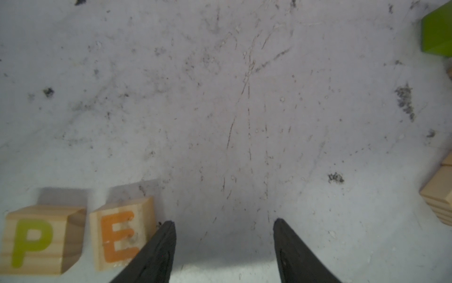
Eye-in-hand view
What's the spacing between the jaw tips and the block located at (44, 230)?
Distance is 9.6 centimetres.

